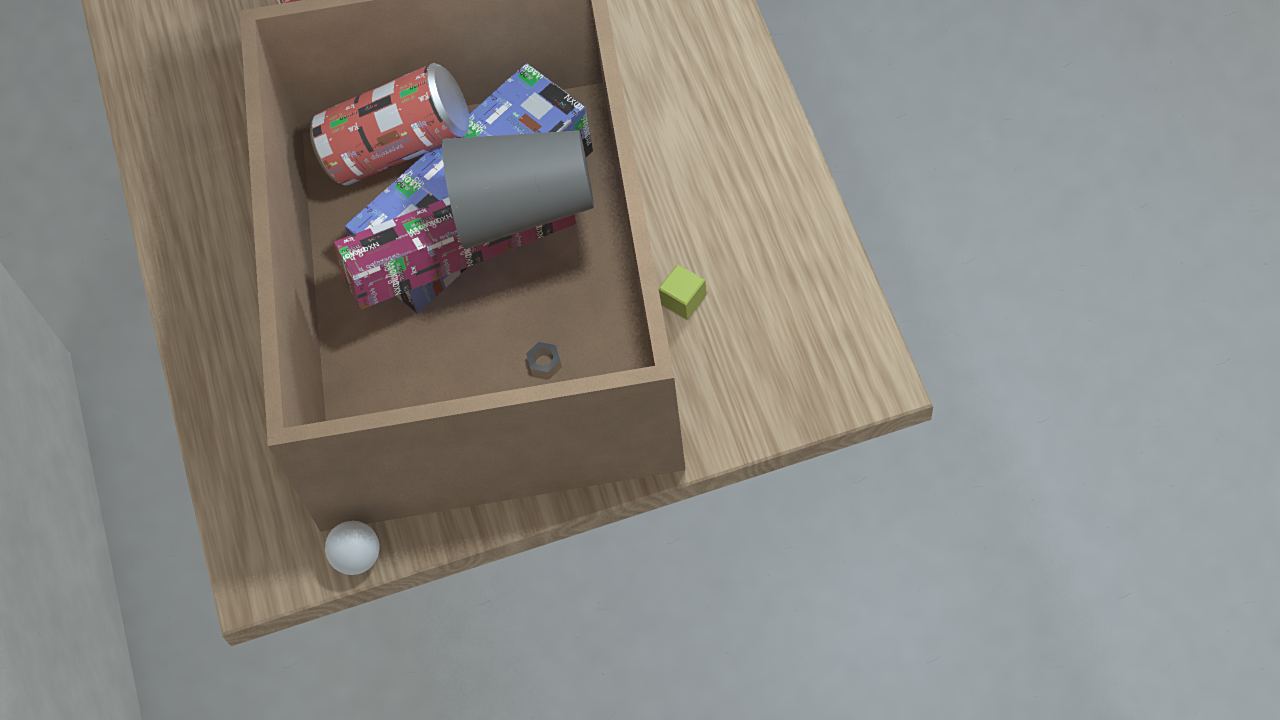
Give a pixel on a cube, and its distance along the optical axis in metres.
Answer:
(682, 291), 1.542 metres

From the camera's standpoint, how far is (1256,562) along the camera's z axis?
239.2 centimetres

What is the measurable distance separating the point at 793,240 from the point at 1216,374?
113.9 cm

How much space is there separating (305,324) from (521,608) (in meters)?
0.989

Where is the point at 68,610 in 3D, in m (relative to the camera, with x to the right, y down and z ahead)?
(-0.685, 0.300, 2.218)

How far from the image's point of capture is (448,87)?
155.3 cm

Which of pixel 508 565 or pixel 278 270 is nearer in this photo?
pixel 278 270

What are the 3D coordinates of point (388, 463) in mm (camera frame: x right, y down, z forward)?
(-191, 79, 1404)

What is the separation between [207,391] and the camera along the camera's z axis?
156.4cm

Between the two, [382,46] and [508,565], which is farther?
[508,565]

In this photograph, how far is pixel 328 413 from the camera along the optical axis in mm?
1543

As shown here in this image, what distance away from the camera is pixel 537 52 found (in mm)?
1619

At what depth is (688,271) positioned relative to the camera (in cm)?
155.0

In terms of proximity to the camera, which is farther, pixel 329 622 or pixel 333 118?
pixel 329 622

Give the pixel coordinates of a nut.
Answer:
(540, 352)

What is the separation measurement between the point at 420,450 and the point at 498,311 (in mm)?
217

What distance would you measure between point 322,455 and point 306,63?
390 mm

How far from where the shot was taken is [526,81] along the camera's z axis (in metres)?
1.595

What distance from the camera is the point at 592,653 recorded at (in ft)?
7.877
